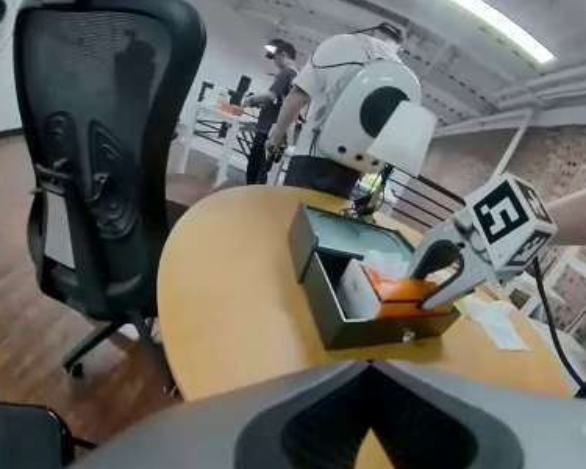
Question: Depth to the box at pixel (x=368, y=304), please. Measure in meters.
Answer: Approximately 0.284 meters

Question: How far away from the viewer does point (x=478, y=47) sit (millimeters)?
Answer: Approximately 2062 millimeters

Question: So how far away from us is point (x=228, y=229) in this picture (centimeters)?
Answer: Approximately 47.3 centimeters

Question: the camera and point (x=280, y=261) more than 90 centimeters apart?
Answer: No

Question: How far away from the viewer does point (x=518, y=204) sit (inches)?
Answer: Approximately 6.4 inches

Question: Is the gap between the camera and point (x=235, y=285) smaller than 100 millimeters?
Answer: No

